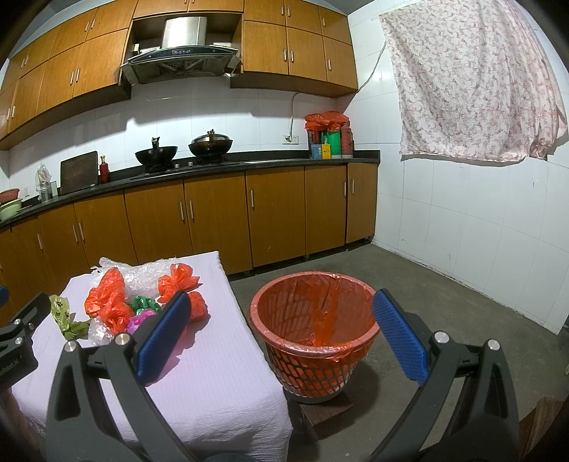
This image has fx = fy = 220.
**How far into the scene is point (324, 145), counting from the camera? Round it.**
1.8m, roughly.

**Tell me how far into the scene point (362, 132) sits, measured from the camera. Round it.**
The depth is 1.8m.

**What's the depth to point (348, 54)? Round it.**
It's roughly 1.5m from the lens.

